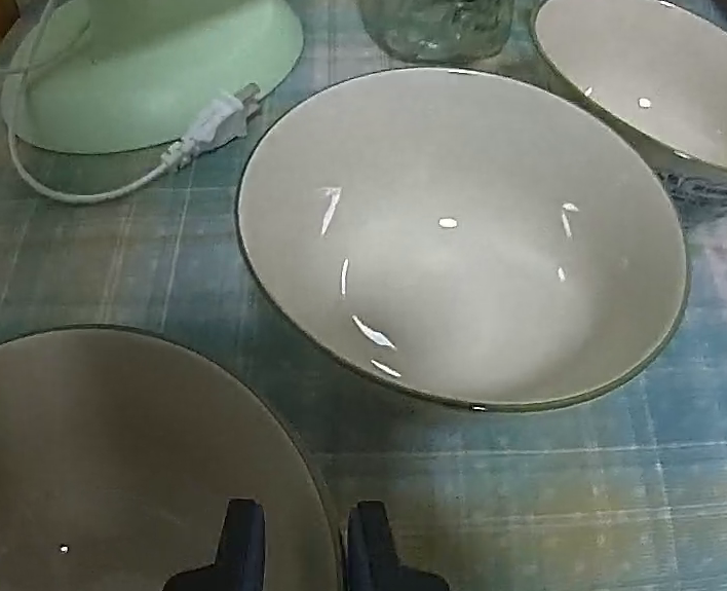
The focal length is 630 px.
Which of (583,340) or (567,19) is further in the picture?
(567,19)

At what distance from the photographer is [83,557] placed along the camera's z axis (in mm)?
147

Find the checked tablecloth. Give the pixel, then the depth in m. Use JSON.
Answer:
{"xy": [667, 501], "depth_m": 0.188}

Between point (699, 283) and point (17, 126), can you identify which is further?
point (17, 126)

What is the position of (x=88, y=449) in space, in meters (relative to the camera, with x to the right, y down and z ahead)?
(-0.070, 0.038, 0.147)

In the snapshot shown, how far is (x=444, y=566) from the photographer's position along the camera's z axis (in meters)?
0.176

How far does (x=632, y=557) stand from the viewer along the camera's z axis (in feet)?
0.582

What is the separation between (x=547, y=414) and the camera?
206mm

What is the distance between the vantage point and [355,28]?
1.131ft

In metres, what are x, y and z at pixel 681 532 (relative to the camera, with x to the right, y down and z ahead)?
(0.108, 0.075, 0.182)

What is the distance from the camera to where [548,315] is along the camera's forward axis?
205 mm

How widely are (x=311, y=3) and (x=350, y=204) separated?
0.222 metres

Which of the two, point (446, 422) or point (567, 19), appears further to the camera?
point (567, 19)

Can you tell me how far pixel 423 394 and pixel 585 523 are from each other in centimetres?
9.4

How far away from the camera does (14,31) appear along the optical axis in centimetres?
35.9

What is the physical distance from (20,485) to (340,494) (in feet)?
0.314

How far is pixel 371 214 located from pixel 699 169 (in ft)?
0.369

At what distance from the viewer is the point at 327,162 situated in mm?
193
